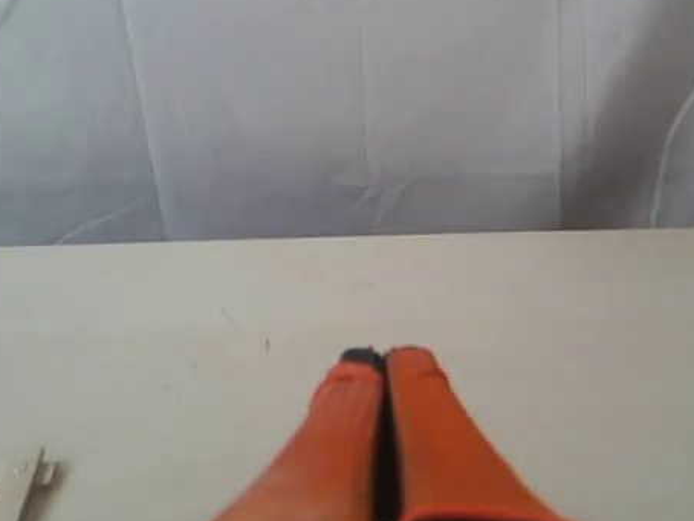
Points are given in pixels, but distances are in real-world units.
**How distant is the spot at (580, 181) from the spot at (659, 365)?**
The spot at (659, 365) and the spot at (580, 181) are 32.8 cm apart.

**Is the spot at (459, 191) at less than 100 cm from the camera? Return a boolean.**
true

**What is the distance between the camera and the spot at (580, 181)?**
The estimated depth of the spot at (580, 181) from the camera is 85.1 cm.

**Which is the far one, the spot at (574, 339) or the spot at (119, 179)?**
Comparing the spot at (574, 339) with the spot at (119, 179), the object at greater depth is the spot at (119, 179).

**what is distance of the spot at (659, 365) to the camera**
The camera is separated from the spot at (659, 365) by 57.3 cm.

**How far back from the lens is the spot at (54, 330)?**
From the lens, the spot at (54, 330) is about 65.4 cm away.

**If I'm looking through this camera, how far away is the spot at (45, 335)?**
From where the picture was taken, the spot at (45, 335) is about 64.8 cm away.

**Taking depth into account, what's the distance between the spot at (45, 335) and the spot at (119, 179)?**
The direct distance between the spot at (45, 335) and the spot at (119, 179) works out to 28.0 cm.

